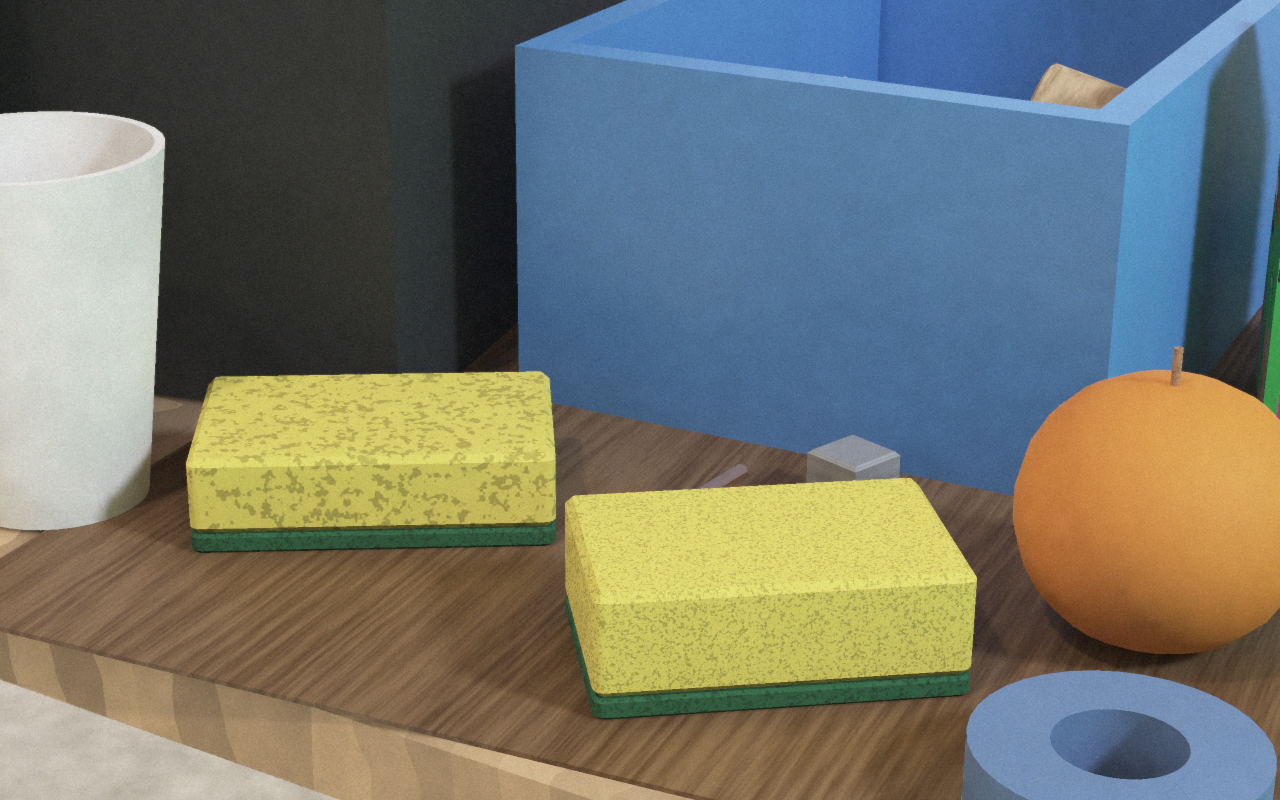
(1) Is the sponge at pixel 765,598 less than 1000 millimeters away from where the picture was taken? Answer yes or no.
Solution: yes
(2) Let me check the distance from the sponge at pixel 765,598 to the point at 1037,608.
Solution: about 103 millimeters
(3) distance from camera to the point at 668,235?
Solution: about 745 millimeters
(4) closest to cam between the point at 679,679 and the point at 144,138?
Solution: the point at 679,679
